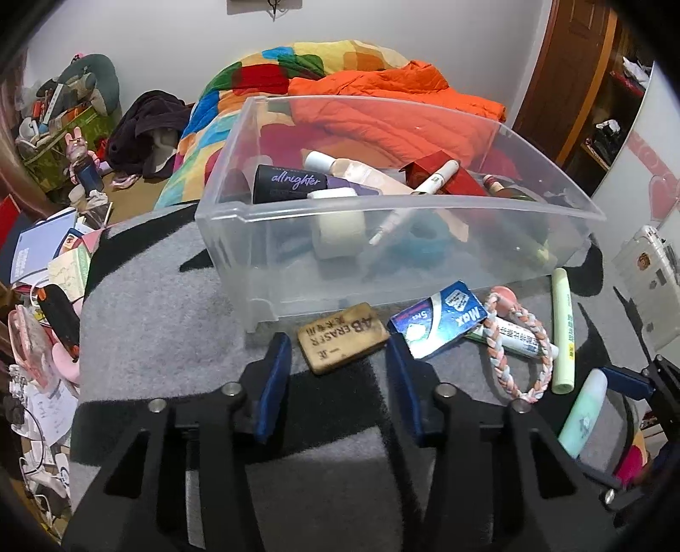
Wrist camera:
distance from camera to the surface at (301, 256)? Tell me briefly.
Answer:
The surface at (301, 256) sits about 9.4 cm away.
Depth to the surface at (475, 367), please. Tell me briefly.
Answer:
12.3 cm, roughly.
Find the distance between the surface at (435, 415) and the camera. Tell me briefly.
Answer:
The camera is 6.8 cm from the surface at (435, 415).
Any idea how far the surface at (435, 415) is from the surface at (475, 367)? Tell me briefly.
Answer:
7.1 cm or so.
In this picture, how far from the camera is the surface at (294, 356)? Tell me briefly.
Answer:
It's roughly 12.2 cm from the lens.
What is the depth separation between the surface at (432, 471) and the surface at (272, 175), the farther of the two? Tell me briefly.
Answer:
Approximately 5.8 cm.
